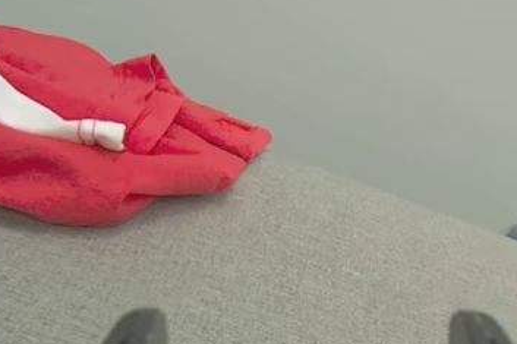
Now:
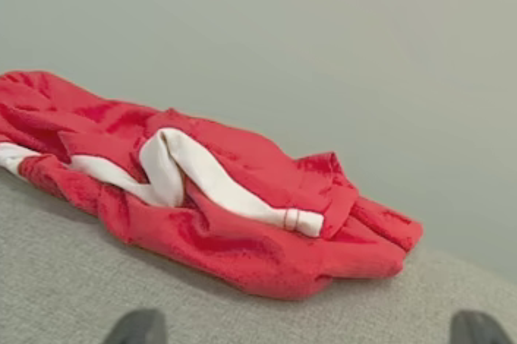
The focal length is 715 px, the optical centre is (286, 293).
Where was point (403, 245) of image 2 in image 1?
[243, 154]
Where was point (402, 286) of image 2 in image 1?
[238, 199]
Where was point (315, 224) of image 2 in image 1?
[116, 135]
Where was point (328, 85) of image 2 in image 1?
out of view
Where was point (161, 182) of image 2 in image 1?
out of view
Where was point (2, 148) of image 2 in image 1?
out of view
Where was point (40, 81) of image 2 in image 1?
out of view
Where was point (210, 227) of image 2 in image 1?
out of view
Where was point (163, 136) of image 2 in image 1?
out of view
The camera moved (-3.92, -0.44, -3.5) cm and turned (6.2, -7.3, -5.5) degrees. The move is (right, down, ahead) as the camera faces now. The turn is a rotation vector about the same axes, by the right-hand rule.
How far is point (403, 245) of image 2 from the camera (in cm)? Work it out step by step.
Same point in image 1: (243, 154)
Lens distortion: small
Without the rotation = (243, 154) rotated by (-6.2, 7.3, 5.5) degrees = (344, 234)
Parallax in x = 344 - 403 = -59 px
Pixels from centre = 344 - 286 = 58 px
Depth = (focal length · move right - pixels from centre · move ahead) / parallax = (715 · (-3.92) - 58 · (-3.5)) / (-59) = (-2802.8 - (-203)) / (-59) = -2599.8 / (-59) = 44.1 cm
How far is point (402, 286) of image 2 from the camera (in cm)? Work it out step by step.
Same point in image 1: (238, 199)
Lens distortion: small
Without the rotation = (238, 199) rotated by (-6.2, 7.3, 5.5) degrees = (335, 277)
Parallax in x = 335 - 402 = -67 px
Pixels from centre = 335 - 286 = 49 px
Depth = (focal length · move right - pixels from centre · move ahead) / parallax = (715 · (-3.92) - 49 · (-3.5)) / (-67) = (-2802.8 - (-171.5)) / (-67) = -2631.3 / (-67) = 39.3 cm
